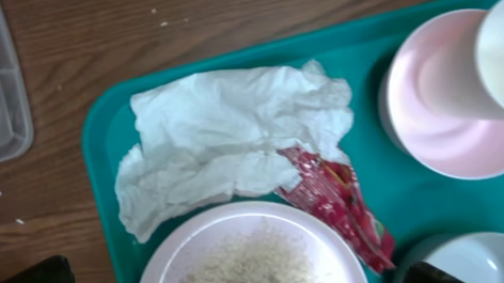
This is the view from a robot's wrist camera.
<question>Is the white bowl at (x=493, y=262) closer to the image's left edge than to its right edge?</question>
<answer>No.</answer>
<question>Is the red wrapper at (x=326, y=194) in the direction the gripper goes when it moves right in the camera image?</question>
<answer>Yes.</answer>
